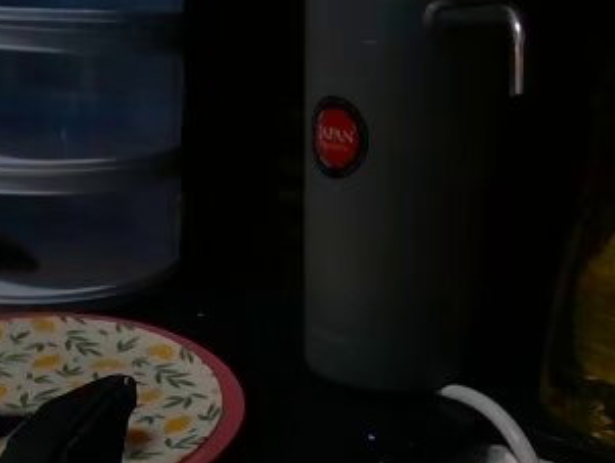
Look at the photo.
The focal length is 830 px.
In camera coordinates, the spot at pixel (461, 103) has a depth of 18.0 inches.
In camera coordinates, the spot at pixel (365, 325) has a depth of 19.6 inches.
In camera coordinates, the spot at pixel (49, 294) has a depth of 23.3 inches.
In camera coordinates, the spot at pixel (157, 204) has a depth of 25.4 inches.
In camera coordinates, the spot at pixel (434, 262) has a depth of 19.1 inches.
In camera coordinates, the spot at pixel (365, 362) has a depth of 19.9 inches.
